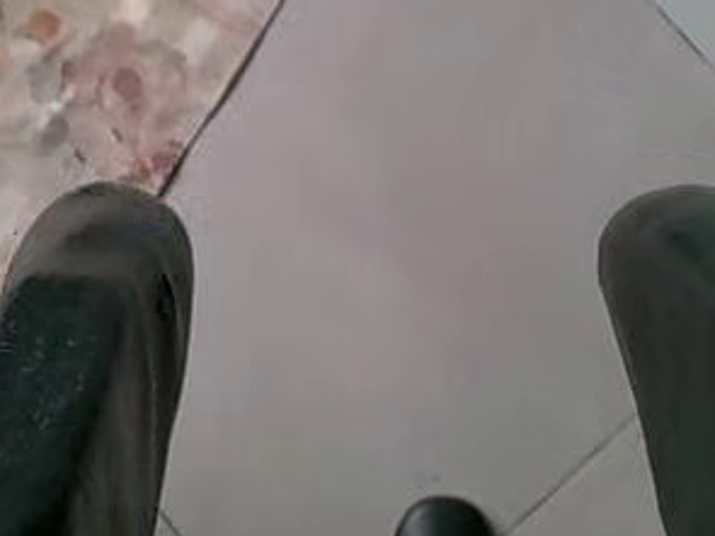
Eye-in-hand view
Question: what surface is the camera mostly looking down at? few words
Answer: Pale grey floor tiles

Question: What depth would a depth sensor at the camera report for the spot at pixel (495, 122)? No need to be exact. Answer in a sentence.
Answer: In this image, the depth of the spot at pixel (495, 122) is roughly 68 centimeters.

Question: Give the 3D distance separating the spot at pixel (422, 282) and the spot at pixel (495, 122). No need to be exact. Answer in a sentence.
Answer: The actual distance between the spot at pixel (422, 282) and the spot at pixel (495, 122) is close to 12 centimeters.

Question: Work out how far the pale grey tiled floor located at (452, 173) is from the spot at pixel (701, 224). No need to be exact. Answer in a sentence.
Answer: The segment joining the pale grey tiled floor located at (452, 173) and the spot at pixel (701, 224) has a length of 59 centimeters.

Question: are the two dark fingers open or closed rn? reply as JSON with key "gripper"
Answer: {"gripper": "open"}

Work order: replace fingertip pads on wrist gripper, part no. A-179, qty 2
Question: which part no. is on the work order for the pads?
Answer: The part number is A-179.

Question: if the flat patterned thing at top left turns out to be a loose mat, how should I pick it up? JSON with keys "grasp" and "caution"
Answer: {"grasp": "pinch it by the edge", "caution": "lift slowly and avoid scraping the fingertips on the ground"}

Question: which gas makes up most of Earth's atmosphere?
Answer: Nitrogen

